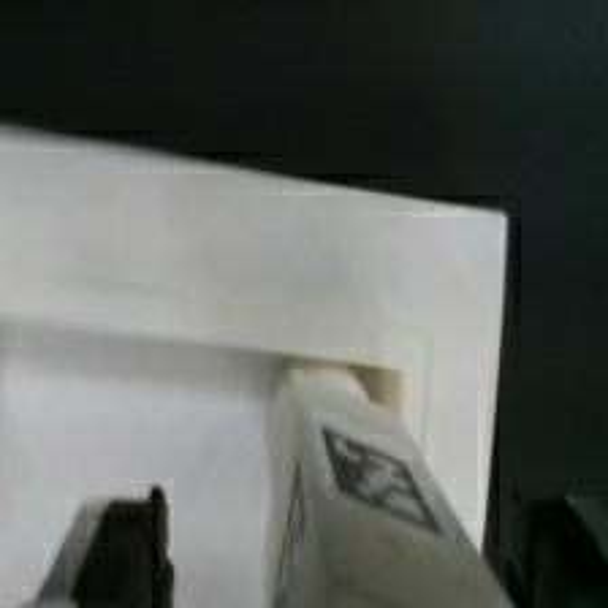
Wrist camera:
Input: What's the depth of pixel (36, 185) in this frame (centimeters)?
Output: 10.3 cm
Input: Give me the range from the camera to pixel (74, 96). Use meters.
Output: 0.126 m
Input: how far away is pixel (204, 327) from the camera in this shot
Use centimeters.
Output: 10.9 cm
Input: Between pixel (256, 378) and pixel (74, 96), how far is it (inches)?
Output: 2.8 in
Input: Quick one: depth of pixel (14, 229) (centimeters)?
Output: 10.4 cm
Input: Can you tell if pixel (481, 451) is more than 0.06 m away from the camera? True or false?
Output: True
